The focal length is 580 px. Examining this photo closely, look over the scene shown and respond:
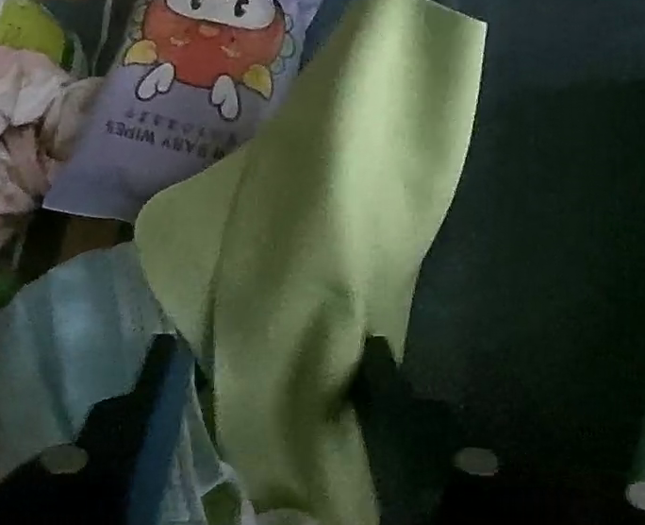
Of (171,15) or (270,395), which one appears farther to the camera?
(171,15)

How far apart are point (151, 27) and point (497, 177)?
0.095 metres

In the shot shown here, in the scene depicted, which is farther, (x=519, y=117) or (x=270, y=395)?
(x=519, y=117)

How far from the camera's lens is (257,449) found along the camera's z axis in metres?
0.110

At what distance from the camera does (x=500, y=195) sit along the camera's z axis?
0.419 feet

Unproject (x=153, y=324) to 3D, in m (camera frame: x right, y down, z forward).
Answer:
(-0.037, 0.014, 0.122)

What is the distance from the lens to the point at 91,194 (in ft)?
0.440

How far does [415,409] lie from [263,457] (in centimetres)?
3.6

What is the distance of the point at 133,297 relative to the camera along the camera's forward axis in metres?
0.126

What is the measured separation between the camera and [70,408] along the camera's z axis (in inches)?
4.65

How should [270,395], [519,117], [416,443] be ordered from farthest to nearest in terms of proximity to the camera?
[519,117]
[270,395]
[416,443]

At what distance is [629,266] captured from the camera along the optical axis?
11.4 cm

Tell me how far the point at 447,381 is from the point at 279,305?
43 millimetres

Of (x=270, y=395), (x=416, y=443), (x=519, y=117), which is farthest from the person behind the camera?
(x=519, y=117)

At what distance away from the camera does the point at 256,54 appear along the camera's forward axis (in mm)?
140

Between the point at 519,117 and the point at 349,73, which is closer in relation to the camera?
the point at 349,73

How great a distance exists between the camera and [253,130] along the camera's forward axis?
0.140 meters

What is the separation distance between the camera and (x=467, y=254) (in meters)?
0.127

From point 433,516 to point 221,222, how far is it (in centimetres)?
6.7

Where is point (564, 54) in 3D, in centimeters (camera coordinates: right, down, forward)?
(6.2, -5.0, 13.1)

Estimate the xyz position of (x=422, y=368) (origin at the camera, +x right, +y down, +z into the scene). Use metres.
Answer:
(0.022, 0.023, 0.124)

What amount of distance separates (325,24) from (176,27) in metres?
0.042

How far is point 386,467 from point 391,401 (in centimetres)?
1.1
